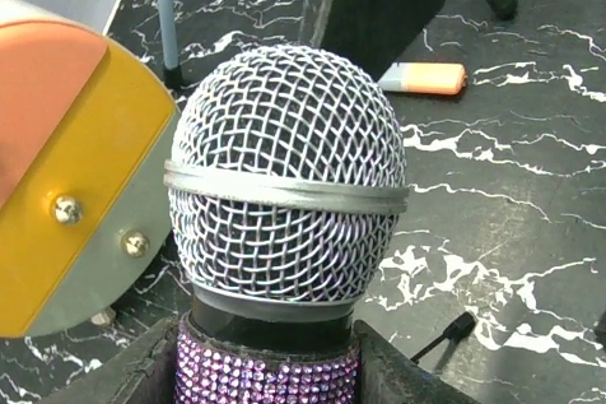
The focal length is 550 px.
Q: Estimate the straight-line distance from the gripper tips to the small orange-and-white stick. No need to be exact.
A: 348 millimeters.
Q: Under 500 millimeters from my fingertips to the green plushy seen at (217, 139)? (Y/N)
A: Can't see any green plushy.
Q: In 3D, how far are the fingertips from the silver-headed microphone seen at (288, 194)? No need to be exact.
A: 58 millimeters.
